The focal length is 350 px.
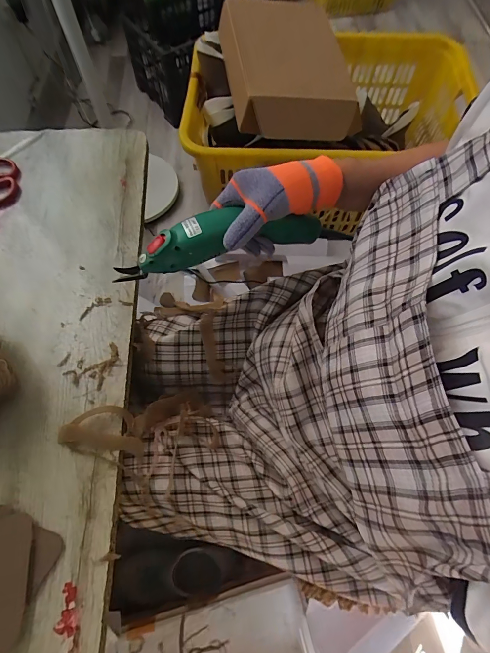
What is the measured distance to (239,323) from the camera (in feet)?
1.57

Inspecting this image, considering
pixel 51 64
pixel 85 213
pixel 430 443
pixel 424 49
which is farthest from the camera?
pixel 51 64

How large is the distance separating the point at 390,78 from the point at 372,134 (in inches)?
10.02

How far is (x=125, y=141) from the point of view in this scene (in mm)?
612

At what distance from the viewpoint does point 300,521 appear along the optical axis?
368 millimetres

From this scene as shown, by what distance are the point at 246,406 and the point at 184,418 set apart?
85 millimetres

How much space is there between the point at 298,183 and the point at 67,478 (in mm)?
397

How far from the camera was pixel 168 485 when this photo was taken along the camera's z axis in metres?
0.38

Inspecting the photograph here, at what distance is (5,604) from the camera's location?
0.32 meters

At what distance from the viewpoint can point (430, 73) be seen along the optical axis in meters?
1.13

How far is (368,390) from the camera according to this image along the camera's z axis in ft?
0.77

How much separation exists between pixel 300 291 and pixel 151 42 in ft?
4.25

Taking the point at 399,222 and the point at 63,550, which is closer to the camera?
the point at 399,222

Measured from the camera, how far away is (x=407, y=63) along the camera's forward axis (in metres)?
1.10

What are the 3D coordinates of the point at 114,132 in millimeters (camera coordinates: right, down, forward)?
(-229, -339, 613)

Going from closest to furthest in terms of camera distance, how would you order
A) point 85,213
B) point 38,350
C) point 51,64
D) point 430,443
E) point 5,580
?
point 430,443
point 5,580
point 38,350
point 85,213
point 51,64

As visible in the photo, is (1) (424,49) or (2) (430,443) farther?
(1) (424,49)

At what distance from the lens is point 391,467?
0.22 meters

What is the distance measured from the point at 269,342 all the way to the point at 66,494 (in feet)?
0.89

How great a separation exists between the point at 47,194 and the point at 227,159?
0.41 metres

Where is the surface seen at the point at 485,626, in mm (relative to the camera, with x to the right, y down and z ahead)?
(118, 147, 172)

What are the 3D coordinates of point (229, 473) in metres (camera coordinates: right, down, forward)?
(-0.017, 0.164, 0.389)

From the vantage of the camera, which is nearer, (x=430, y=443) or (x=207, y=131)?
(x=430, y=443)
